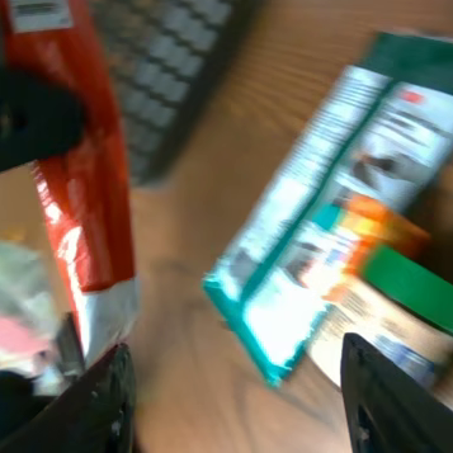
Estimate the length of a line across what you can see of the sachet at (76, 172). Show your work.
Actual span ≈ 2.9 cm
Endpoints: (36, 182), (126, 161)
Span in the image = √((126 - 36)² + (182 - 161)²) = 92 px
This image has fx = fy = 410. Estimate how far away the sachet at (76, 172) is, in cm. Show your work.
Distance from the camera = focal length × actual span / span in the image = 410 × 2.9 / 92 = 12.9 cm
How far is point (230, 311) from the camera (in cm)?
38.9
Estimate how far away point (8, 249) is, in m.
0.948
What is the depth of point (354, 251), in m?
0.266
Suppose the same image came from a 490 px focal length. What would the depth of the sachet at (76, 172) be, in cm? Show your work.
Distance from the camera = focal length × actual span / span in the image = 490 × 2.9 / 92 = 15.4 cm
